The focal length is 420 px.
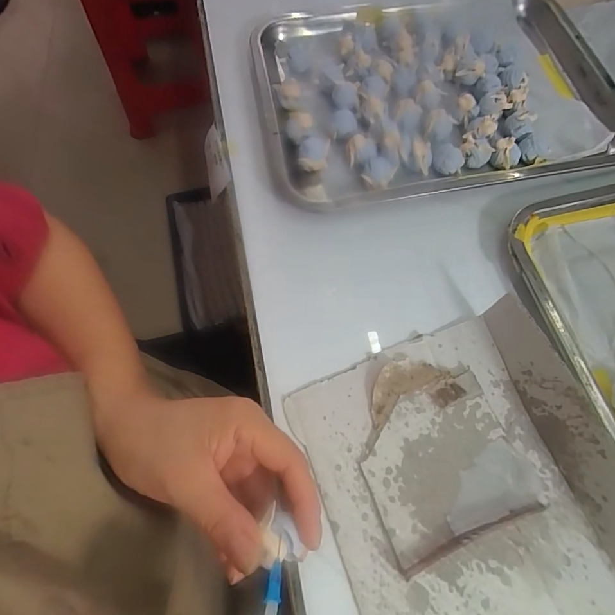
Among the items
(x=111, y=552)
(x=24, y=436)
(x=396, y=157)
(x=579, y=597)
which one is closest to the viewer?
(x=24, y=436)

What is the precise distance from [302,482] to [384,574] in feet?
0.308

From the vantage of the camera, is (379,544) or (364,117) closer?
(379,544)

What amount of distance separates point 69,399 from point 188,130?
4.707 ft

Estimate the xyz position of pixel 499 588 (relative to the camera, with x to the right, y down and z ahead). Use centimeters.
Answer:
(11.8, 17.0, 25.9)

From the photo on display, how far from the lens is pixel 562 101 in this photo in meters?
0.387

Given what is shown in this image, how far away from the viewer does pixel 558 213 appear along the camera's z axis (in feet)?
1.110

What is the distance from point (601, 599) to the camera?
0.252 metres

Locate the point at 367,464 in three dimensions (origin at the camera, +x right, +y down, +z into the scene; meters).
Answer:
(0.041, 0.104, 0.285)

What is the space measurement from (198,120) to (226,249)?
0.561 meters

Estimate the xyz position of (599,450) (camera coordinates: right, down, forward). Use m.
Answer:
(0.177, 0.086, 0.246)

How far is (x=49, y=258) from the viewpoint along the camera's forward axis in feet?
1.037

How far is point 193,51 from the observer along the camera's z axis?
138.3cm

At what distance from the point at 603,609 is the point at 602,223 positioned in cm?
28.4

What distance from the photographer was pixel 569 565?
260mm

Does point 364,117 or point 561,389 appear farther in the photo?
point 364,117

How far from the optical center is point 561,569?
26.1 centimetres

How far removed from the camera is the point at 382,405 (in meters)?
0.299

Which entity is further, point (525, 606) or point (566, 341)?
point (566, 341)

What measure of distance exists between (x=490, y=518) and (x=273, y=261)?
31.5 centimetres

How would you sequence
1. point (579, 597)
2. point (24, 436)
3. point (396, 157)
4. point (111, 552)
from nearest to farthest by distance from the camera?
point (24, 436) → point (111, 552) → point (579, 597) → point (396, 157)

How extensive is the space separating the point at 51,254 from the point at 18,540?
198 mm

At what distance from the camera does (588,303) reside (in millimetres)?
322
